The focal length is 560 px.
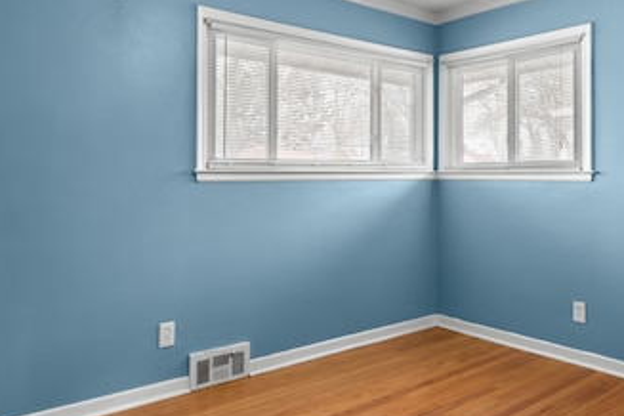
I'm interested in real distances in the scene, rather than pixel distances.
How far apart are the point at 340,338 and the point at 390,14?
2.41m

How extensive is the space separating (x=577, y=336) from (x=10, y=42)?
3.60 m

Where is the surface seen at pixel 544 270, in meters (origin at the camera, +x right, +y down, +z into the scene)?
(1.60, 0.41, 3.68)

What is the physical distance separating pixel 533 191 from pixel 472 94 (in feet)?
3.19

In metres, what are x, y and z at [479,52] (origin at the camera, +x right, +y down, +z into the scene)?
(1.29, -1.19, 4.02)

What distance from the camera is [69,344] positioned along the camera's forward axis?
2.94 metres

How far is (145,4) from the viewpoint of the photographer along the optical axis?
3045 mm

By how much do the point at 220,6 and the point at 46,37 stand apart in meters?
0.96

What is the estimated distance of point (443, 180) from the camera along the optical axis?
4.39m

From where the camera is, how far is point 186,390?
129 inches

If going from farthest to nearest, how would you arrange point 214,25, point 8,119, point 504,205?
point 504,205 > point 214,25 > point 8,119

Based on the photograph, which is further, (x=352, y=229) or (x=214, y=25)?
(x=352, y=229)

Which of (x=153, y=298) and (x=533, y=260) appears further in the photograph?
(x=533, y=260)

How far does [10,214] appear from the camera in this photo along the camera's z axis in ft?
9.04

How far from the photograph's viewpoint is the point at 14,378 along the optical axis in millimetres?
2814

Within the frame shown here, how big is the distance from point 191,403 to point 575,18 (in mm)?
3276

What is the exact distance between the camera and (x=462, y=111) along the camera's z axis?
4303 millimetres

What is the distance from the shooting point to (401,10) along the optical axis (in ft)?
13.6

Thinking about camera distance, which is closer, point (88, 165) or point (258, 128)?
point (88, 165)

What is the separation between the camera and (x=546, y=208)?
11.9 ft

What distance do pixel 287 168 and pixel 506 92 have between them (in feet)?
5.70

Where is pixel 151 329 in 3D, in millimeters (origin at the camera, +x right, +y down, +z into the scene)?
(-839, 635, 3170)

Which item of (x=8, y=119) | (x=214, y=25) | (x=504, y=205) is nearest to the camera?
(x=8, y=119)
